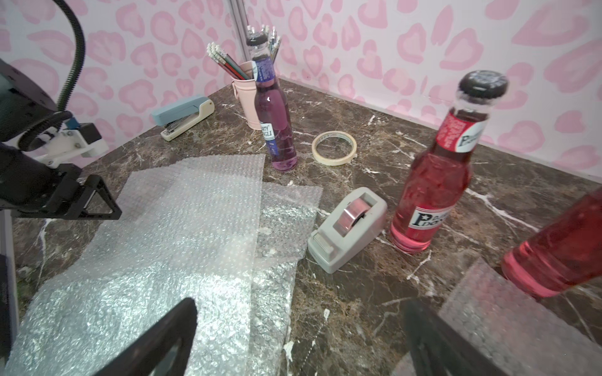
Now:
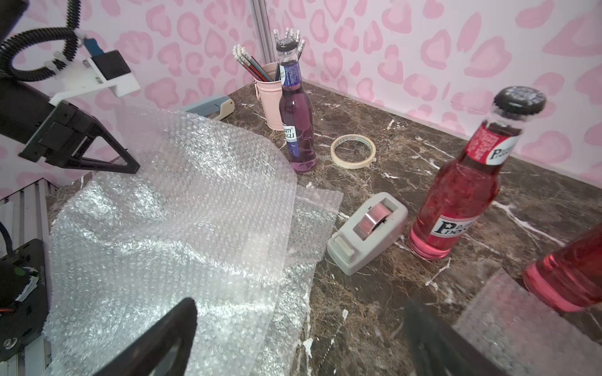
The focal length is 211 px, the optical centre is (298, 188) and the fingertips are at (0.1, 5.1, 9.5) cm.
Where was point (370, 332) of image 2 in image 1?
[352, 331]
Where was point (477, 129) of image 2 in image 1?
[445, 116]
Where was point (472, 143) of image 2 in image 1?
[442, 131]
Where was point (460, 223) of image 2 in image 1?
[435, 214]
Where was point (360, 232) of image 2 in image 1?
[340, 228]
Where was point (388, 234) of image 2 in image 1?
[368, 229]
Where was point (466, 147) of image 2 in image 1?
[436, 136]
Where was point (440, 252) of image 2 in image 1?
[420, 244]
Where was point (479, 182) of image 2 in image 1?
[450, 171]
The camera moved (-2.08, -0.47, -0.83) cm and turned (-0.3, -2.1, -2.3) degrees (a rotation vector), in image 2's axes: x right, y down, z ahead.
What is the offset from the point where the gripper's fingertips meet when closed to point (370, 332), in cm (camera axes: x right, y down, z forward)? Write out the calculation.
Same point in image 1: (352, 331)
Lens distortion: small
Without the rotation = (352, 331) rotated by (0.3, 2.1, 2.3) degrees = (354, 333)
Shift in x = 354 - 370 = -16 px
Pixels from centre = 354 - 298 = 56 px
Depth = (focal length * move right - pixels from centre * move ahead) / shift = (211 * (-2.08) - 56 * (-0.83)) / (-16) = (-438.88 - (-46.48)) / (-16) = -392.4 / (-16) = 24.5 cm
Right of the camera: about 8.3 cm
Down from the camera: about 15.6 cm
Offset = (right, down, depth) - fingertips = (8.3, 15.6, 24.5) - (0.1, 5.1, 9.5) = (8.2, 10.5, 15.0) cm
Between the fingers? no
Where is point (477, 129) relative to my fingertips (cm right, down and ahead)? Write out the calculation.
Same point in image 1: (445, 116)
Lens distortion: small
Without the rotation = (445, 116) rotated by (0.3, 2.1, 2.3) degrees = (460, 119)
Shift in x = 460 - 477 = -17 px
Pixels from centre = 460 - 298 = 162 px
Depth = (focal length * move right - pixels from centre * move ahead) / shift = (211 * (-2.08) - 162 * (-0.83)) / (-17) = (-438.88 - (-134.46)) / (-17) = -304.42 / (-17) = 17.9 cm
Right of the camera: about 15.2 cm
Down from the camera: about -4.7 cm
Offset = (right, down, depth) - fingertips = (15.2, -4.7, 17.9) - (0.1, 5.1, 9.5) = (15.1, -9.8, 8.4) cm
Between the fingers? no
